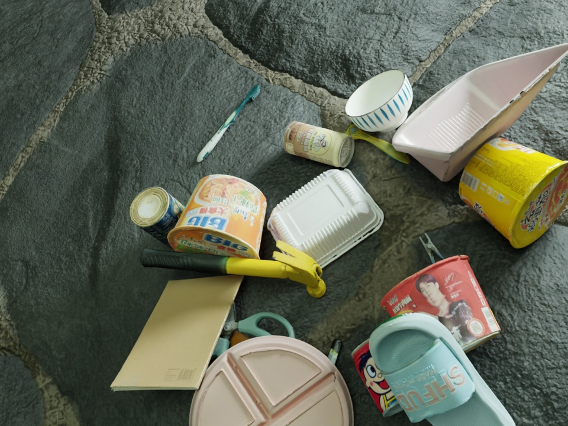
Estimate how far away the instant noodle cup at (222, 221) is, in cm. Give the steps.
Edges: (167, 233), (262, 233)
Real size ≈ 15.4 cm
Size in pixels = 262 - 167 = 95 px
Focal length ≈ 540 px
Distance = focal length * real size / size in pixels = 540 * 15.4 / 95 = 87.5 cm
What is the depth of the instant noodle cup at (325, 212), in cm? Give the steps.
Edges: (274, 239), (358, 180)
Real size ≈ 16.7 cm
Size in pixels = sqrt((358 - 274)^2 + (239 - 180)^2) = 103 px
Distance = focal length * real size / size in pixels = 540 * 16.7 / 103 = 87.6 cm
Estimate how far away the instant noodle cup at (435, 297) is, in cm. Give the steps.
Edges: (381, 307), (469, 258)
Real size ≈ 13.4 cm
Size in pixels = sqrt((469 - 381)^2 + (307 - 258)^2) = 101 px
Distance = focal length * real size / size in pixels = 540 * 13.4 / 101 = 71.6 cm
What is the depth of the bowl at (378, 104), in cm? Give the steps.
Edges: (346, 102), (412, 102)
Real size ≈ 11.1 cm
Size in pixels = 412 - 346 = 66 px
Distance = focal length * real size / size in pixels = 540 * 11.1 / 66 = 90.8 cm
